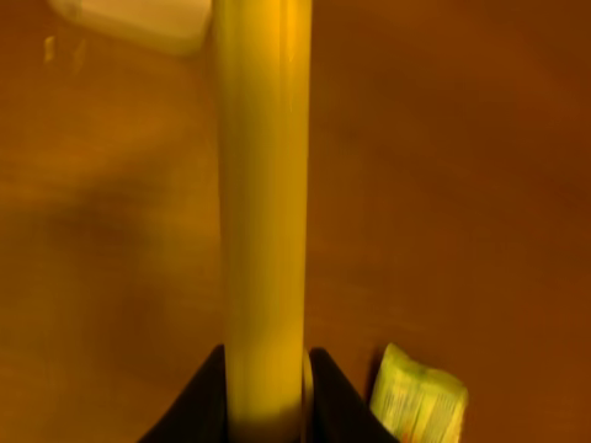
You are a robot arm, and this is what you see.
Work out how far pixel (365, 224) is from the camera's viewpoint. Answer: ~31.4 cm
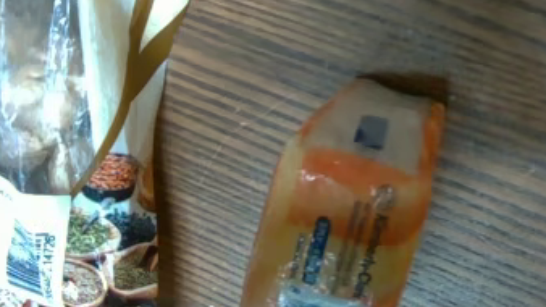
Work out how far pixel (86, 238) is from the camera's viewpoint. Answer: ~14.8 cm
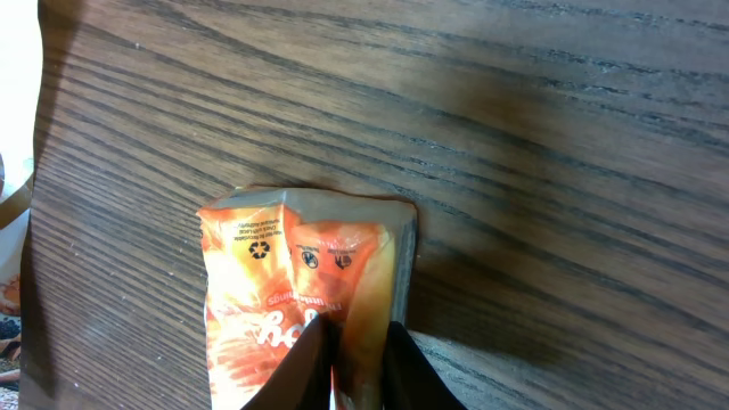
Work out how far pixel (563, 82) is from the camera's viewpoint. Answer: ~8.1 cm
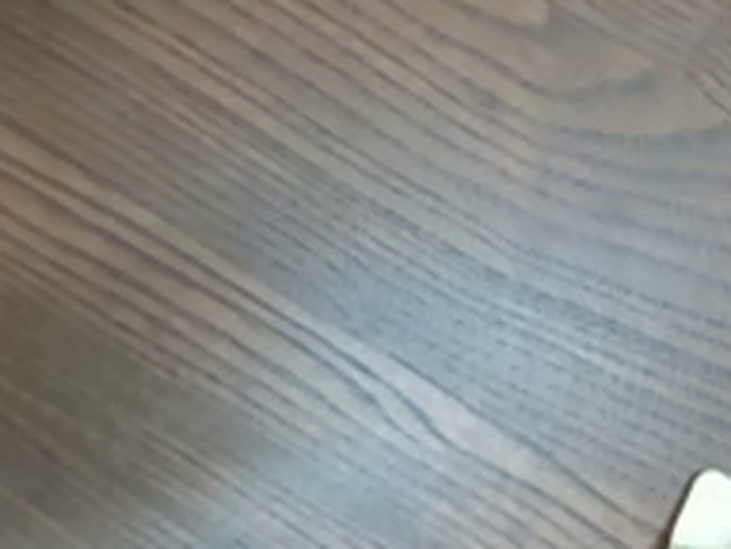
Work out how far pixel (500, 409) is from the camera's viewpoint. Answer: ~39.8 cm
